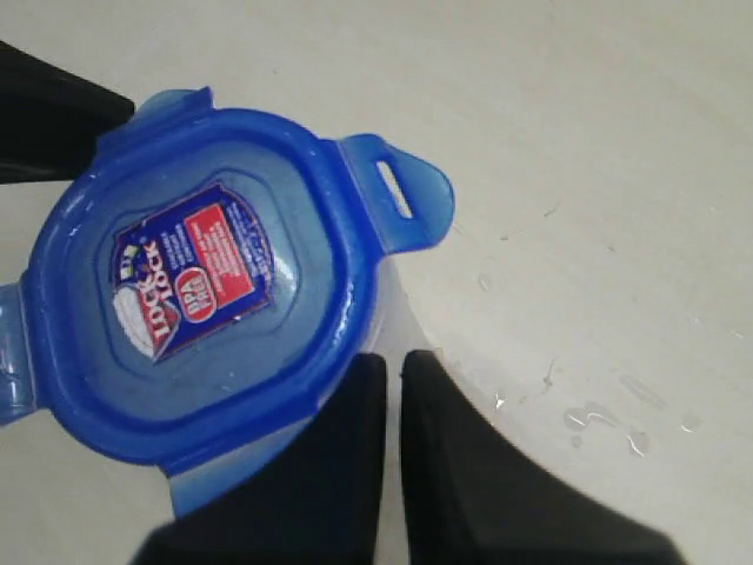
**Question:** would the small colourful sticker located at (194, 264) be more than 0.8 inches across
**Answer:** yes

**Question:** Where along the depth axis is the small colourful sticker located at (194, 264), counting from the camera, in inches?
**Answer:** 5.2 inches

